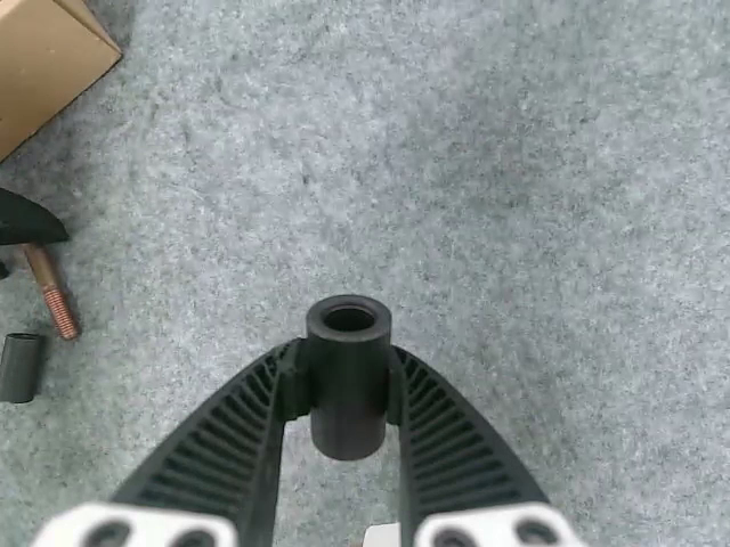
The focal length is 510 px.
[INFO] larger camera distance the spot at pixel (246, 423) or the spot at pixel (608, 143): the spot at pixel (608, 143)
[INFO] camera range to the spot at pixel (520, 252): 26.2 cm
[INFO] depth at the spot at pixel (553, 302): 26.0 cm
[INFO] estimated depth of the spot at pixel (151, 258): 27.9 cm
[INFO] depth to the spot at pixel (524, 150): 26.5 cm
[INFO] distance from camera to the spot at pixel (468, 70): 27.0 cm
